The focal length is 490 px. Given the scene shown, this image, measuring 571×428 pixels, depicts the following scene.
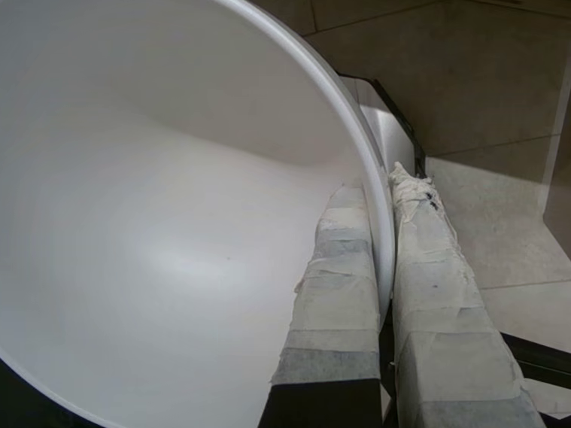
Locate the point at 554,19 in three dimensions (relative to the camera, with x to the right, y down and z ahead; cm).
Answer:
(55.7, -40.4, 94.5)

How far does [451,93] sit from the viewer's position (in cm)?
104.8

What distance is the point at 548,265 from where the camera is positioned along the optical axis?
3.443 feet

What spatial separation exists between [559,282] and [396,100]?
563 millimetres

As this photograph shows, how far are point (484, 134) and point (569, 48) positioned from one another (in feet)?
0.790

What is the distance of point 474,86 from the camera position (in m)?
1.028

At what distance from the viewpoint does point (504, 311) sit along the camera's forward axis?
1106 millimetres

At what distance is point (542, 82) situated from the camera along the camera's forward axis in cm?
97.7

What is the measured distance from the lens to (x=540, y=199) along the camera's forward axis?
3.358 feet

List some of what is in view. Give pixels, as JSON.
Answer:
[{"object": "dish", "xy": [106, 199]}]

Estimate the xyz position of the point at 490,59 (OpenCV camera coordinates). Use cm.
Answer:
(44.3, -33.5, 100.3)

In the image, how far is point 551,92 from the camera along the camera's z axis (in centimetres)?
97.4

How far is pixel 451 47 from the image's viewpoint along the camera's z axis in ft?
3.370

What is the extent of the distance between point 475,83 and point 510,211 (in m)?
0.299
